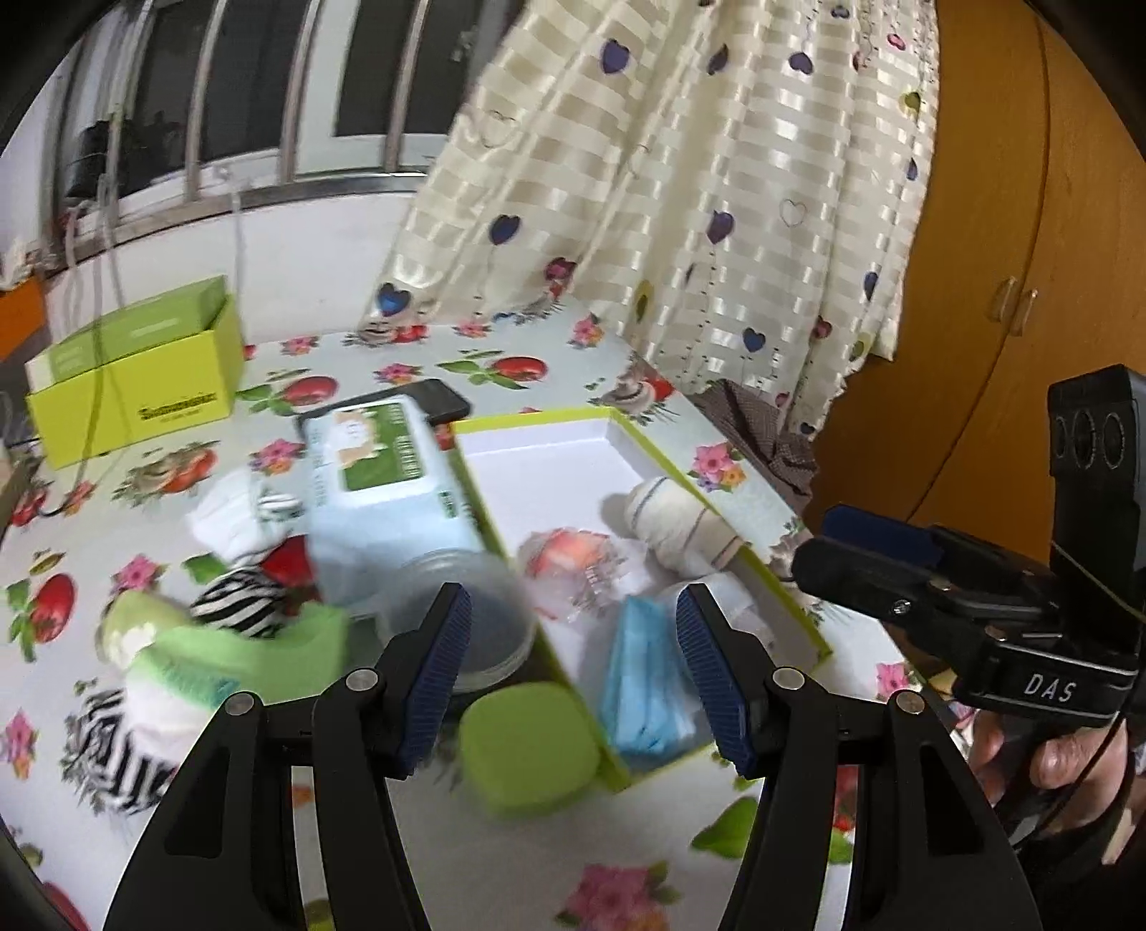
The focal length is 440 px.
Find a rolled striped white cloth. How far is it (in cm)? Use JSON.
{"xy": [681, 523], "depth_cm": 26.9}
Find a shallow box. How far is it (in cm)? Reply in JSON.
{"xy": [545, 459], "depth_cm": 37.2}
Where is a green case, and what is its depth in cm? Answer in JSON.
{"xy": [527, 745], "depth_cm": 13.8}
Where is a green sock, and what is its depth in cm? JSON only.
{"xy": [237, 645], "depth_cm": 16.0}
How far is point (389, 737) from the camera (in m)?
0.065
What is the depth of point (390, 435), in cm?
25.5
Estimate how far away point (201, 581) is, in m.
0.210
